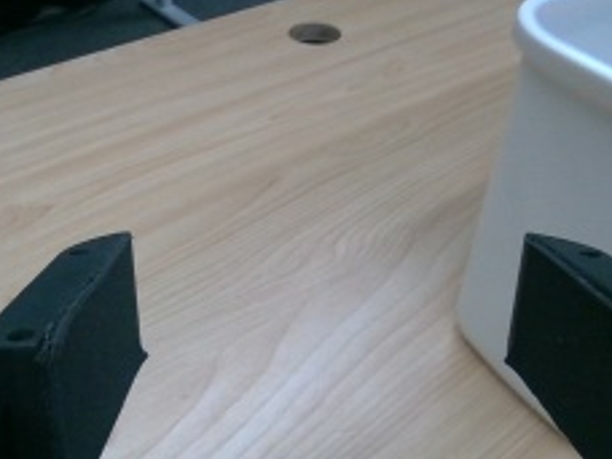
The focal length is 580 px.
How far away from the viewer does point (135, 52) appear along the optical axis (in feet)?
1.722

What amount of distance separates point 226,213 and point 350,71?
0.692 ft

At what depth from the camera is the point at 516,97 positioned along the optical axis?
8.43 inches

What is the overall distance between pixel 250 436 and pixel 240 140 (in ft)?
0.764

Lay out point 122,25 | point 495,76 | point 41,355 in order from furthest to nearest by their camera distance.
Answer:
point 122,25 > point 495,76 > point 41,355

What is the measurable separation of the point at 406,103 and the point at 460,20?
0.181 metres

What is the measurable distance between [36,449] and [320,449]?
19.3 cm

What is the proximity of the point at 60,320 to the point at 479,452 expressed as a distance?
222mm

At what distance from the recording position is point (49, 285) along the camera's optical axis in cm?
8.3

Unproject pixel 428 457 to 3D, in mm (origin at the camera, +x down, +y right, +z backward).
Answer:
(98, 52, -247)

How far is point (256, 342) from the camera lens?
0.943 ft

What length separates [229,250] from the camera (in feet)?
1.102

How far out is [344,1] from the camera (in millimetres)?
624

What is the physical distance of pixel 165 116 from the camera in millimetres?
444

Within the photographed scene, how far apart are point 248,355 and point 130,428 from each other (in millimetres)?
64

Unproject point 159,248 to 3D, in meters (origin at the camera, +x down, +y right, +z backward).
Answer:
(0.011, -0.085, -0.335)

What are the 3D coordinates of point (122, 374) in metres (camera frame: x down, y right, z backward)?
(0.023, -0.030, -0.092)

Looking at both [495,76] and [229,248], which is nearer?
[229,248]

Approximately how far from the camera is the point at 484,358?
28.3cm

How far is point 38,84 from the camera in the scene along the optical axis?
476 mm

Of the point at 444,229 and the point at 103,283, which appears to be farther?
the point at 444,229

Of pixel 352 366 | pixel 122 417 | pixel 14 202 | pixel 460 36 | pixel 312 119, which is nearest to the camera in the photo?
pixel 122 417

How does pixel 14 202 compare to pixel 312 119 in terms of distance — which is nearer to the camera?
pixel 14 202
